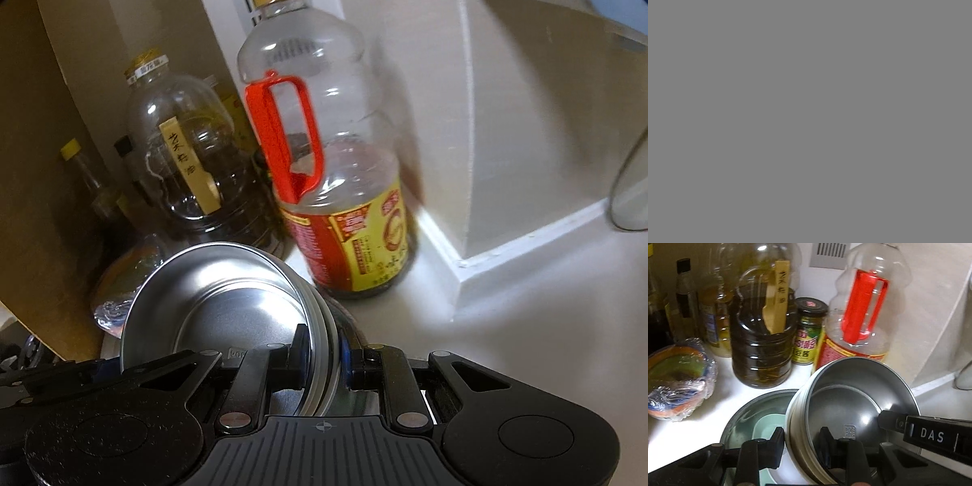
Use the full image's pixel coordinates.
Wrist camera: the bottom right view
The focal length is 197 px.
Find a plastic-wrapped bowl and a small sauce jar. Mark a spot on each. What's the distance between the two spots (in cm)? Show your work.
Plastic-wrapped bowl: at (674, 385), depth: about 22.4 cm
Small sauce jar: at (808, 332), depth: about 34.5 cm
Difference across the image: about 20.6 cm
Depth difference = 34.5 - 22.4 = 12.1 cm
Straight-line distance = sqrt(difference across the image^2 + depth difference^2) = sqrt(20.6^2 + 12.1^2) = 23.9 cm
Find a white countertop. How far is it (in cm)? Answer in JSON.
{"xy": [677, 427], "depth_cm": 26.4}
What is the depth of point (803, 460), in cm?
12.1
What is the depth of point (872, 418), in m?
0.192
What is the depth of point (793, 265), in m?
0.223
